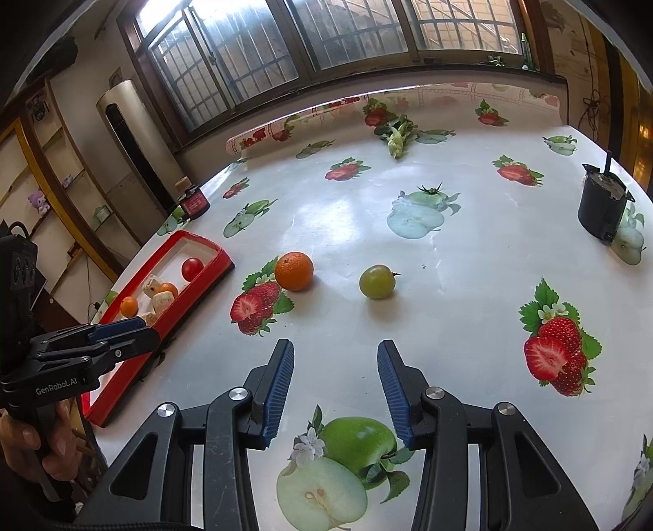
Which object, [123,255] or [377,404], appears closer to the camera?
[377,404]

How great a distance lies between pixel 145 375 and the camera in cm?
22.2

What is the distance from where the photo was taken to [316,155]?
475 millimetres

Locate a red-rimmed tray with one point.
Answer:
(212, 249)

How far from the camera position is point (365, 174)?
0.348 metres

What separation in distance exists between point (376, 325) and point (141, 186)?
2347mm

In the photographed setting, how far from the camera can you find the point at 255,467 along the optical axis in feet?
0.442

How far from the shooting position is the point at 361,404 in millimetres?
149

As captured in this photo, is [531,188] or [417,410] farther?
[531,188]

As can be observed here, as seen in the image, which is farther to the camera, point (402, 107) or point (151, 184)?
point (151, 184)

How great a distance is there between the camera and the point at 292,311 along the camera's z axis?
22.1 cm

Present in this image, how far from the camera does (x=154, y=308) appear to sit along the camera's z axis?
0.238 m

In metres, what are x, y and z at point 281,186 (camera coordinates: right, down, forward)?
(-0.091, -0.167, 0.415)

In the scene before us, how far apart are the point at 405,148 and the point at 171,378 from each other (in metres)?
0.472

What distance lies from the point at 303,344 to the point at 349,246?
4.33 inches

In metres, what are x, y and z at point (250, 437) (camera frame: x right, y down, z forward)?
(-0.026, 0.048, 0.064)

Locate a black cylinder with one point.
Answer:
(602, 208)

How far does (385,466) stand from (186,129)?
8.239ft

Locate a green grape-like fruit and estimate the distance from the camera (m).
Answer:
[376,281], 0.187 m

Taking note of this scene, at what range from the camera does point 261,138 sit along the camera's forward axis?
1.796 feet
